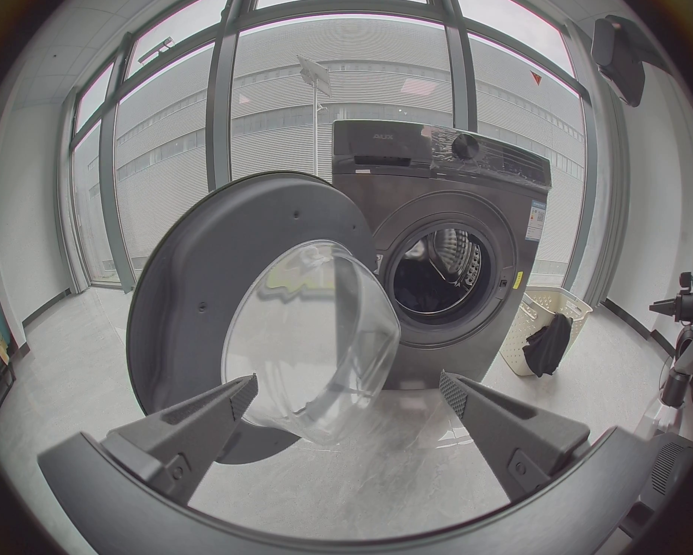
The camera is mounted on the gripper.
Query: Depth to the point at <193, 278>, please. [centimeters]
Result: 12.4 cm
Query: From the camera, how far is the point at <516, 227>? [centimeters]
Result: 40.0 cm
Query: Tell me whether the point at <487, 305> is closer to the camera than the point at <178, 206>.
Result: yes
Query: Pick the nearer of the point at <372, 439> and the point at <367, 175>.
Result: the point at <367, 175>
Query: How far into the scene is the point at <436, 444>, counting from the camera? [centimeters]
Result: 45.9 cm
Query: Kindly provide the distance between the point at <367, 175> and the point at <193, 278>. [centimeters]
Result: 37.9 cm
